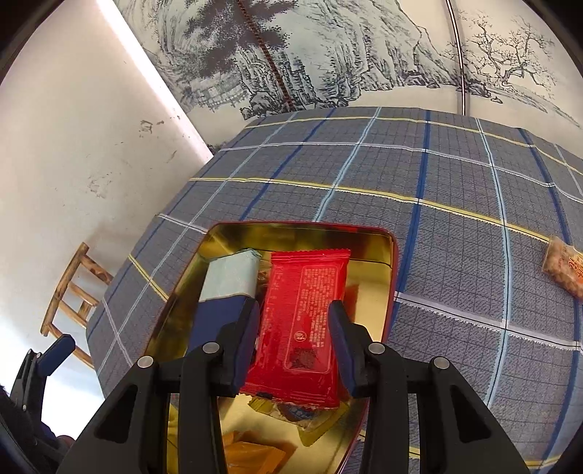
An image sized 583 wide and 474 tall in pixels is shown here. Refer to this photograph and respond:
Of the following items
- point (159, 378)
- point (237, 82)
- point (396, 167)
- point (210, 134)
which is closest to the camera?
point (159, 378)

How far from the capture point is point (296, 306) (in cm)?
14.2

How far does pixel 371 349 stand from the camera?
0.076 m

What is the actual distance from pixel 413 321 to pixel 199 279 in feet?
0.644

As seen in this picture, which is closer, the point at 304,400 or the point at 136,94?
the point at 304,400

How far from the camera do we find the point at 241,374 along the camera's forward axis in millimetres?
74

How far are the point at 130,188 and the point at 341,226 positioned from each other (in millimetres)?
948

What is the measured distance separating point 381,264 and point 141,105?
3.446 ft

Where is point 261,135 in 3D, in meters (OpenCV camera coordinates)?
(-0.070, -0.255, 0.464)

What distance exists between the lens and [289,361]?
0.389 feet

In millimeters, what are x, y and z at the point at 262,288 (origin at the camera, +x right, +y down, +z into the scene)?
(-24, 33, 178)

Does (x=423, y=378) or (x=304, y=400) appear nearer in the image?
(x=423, y=378)

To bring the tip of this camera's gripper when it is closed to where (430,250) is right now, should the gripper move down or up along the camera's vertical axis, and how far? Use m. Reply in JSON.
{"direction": "up", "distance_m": 0.033}

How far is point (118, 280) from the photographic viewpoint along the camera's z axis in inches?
13.18

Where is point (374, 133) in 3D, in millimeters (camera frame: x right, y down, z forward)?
(134, -187, 316)

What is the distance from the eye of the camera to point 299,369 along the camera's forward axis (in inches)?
4.51

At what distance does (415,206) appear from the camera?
0.676 ft

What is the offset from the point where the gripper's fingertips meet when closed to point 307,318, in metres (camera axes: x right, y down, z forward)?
(0.008, 0.007, 0.005)

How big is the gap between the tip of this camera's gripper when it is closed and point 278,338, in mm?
22

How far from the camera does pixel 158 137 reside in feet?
2.519

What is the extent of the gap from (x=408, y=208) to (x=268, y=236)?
5.71 inches

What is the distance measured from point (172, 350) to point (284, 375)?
0.430 ft

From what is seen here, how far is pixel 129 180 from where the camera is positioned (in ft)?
2.374

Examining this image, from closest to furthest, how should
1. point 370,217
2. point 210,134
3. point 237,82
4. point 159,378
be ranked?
point 159,378, point 370,217, point 237,82, point 210,134

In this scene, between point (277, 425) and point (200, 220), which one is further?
point (200, 220)

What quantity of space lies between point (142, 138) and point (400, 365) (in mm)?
1061

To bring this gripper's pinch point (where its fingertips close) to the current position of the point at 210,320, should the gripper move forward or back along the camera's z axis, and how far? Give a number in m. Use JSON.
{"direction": "forward", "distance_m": 0.031}
